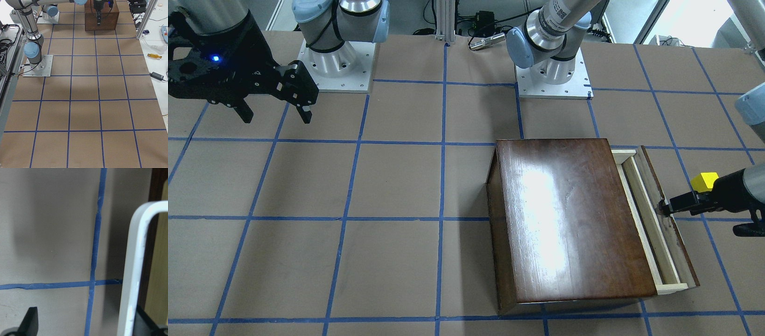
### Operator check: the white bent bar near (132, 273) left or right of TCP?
Right

